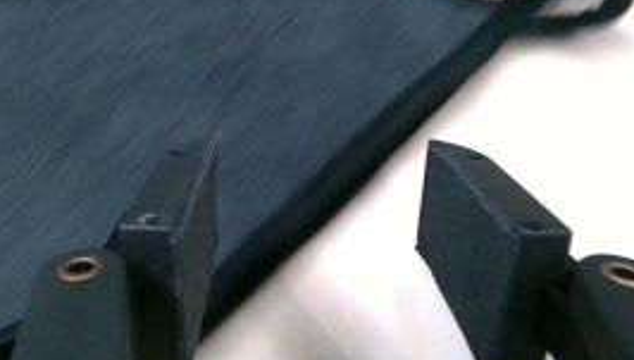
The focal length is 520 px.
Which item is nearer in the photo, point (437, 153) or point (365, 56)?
point (437, 153)

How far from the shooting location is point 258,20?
19.8cm

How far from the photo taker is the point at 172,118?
173 millimetres

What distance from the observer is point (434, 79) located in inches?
7.31

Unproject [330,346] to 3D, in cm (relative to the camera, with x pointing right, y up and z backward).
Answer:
(0.3, -4.4, -14.1)

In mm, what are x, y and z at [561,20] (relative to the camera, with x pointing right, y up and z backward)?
(93, 62, -204)

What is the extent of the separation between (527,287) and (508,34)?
15.2 centimetres

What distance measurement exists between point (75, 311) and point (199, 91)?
0.128m

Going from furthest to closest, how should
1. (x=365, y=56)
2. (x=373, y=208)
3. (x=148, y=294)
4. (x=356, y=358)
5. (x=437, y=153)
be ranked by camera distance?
(x=365, y=56)
(x=373, y=208)
(x=356, y=358)
(x=437, y=153)
(x=148, y=294)

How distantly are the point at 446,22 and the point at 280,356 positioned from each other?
13.4 cm

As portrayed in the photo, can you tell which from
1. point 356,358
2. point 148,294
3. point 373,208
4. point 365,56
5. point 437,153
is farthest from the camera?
point 365,56

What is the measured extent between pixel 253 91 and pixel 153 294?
11.7 centimetres

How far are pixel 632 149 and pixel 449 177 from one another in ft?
0.388

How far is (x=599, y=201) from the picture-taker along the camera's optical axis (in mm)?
167

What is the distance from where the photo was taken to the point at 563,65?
19.7 cm

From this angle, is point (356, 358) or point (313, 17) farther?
point (313, 17)

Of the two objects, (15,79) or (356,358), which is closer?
(356,358)

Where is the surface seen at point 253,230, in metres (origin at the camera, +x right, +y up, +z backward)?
(-0.019, -0.015, -0.153)

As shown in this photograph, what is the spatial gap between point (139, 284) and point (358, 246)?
92 millimetres

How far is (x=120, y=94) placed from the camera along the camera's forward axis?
17.8 centimetres

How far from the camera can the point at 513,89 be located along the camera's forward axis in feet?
0.624

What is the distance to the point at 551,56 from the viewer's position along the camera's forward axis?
0.653 ft

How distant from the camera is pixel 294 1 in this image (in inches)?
7.99
